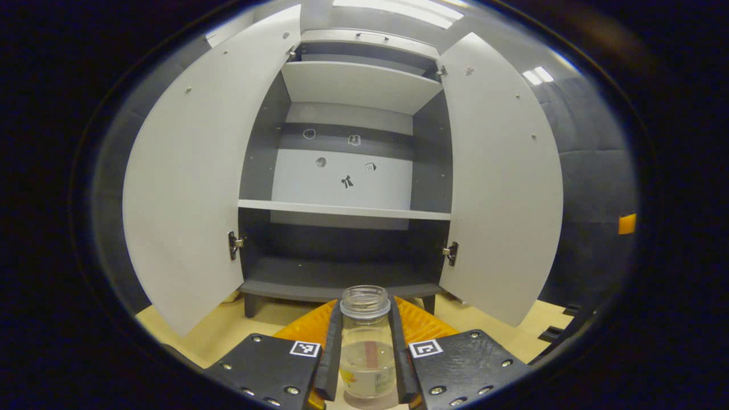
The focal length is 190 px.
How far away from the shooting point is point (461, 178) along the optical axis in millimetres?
383

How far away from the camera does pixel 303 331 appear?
0.08 metres

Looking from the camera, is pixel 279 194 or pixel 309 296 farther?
pixel 279 194

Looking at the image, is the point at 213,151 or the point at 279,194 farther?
the point at 279,194

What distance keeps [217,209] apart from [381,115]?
2.219ft

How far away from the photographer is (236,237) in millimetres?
311

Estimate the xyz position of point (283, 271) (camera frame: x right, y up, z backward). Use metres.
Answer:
(-0.219, -0.197, -0.435)

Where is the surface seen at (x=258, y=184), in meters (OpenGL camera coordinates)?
(-0.298, 0.077, -0.448)

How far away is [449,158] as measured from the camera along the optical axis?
43.3cm

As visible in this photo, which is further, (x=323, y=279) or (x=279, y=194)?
(x=279, y=194)

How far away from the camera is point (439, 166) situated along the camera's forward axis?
48.8 cm

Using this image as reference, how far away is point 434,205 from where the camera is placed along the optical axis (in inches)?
19.99

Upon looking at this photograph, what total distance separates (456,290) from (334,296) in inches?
10.94

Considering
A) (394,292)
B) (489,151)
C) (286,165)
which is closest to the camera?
(489,151)

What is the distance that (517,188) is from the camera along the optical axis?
22.3 cm

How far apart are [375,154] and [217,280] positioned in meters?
0.65

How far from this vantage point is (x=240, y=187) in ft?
1.08

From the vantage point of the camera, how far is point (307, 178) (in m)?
0.61

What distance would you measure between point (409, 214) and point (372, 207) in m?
0.30

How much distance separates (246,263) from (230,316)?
0.686ft

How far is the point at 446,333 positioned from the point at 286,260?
54.7cm

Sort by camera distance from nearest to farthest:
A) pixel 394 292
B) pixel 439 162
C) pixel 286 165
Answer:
pixel 394 292, pixel 439 162, pixel 286 165

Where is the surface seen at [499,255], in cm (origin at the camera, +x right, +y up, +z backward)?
(24.1, -9.6, -24.9)
